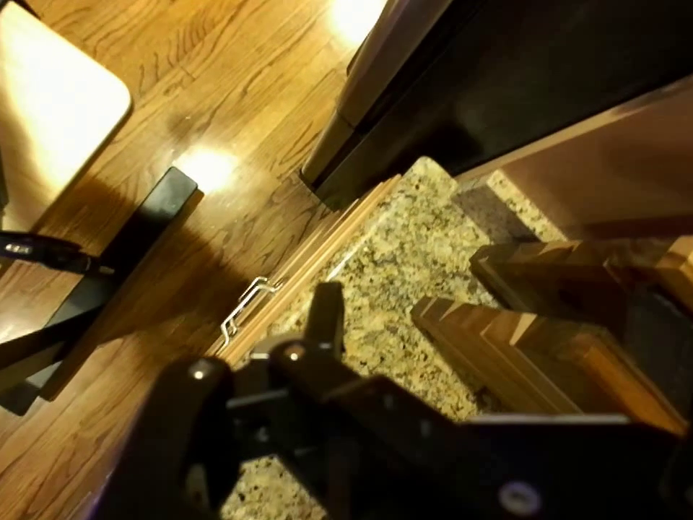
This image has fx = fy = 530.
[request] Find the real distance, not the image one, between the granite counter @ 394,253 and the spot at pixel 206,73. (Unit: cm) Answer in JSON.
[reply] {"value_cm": 116}
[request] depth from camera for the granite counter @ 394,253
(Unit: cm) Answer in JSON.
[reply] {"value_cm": 58}
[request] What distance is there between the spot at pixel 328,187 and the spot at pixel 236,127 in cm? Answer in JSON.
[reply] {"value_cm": 37}
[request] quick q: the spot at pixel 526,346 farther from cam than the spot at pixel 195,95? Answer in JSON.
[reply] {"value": false}
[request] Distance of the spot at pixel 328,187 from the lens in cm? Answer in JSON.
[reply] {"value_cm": 135}
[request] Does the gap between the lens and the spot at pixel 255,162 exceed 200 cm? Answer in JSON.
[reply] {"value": false}
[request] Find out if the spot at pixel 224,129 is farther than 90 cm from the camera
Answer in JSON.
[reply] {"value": true}
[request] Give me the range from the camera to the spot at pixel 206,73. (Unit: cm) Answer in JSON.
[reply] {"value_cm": 152}
